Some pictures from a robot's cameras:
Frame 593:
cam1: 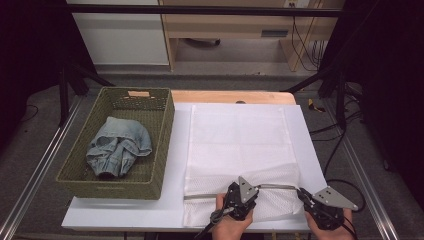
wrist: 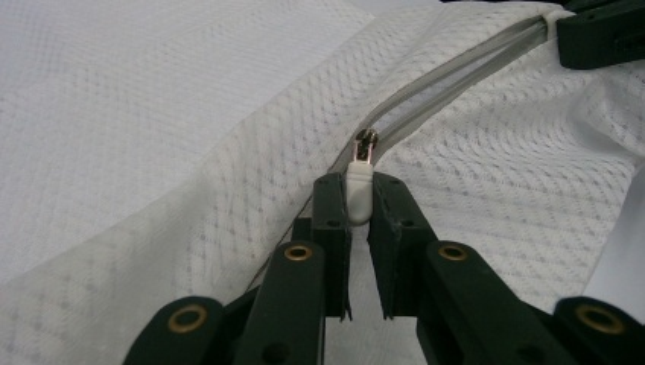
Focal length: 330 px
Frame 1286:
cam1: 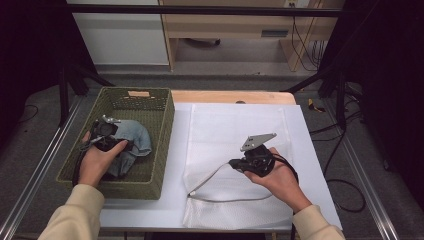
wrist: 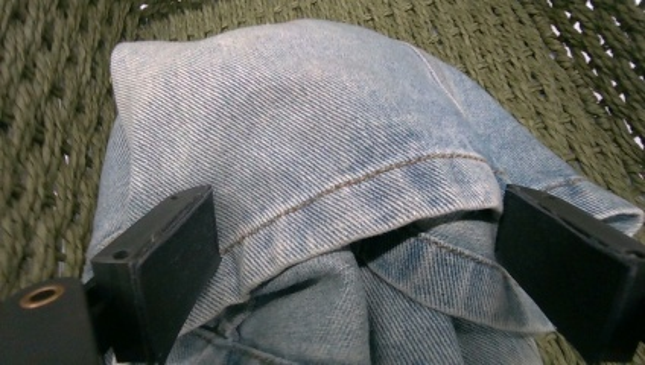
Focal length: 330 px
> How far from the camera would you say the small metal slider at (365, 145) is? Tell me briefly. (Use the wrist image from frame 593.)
9.8 cm from the camera.
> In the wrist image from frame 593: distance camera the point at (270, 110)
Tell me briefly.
Around 13.9 cm.
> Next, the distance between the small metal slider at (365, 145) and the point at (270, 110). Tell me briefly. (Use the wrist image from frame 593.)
Straight line: 5.7 cm.
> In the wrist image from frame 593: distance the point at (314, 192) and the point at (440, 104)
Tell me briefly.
Roughly 6.7 cm.
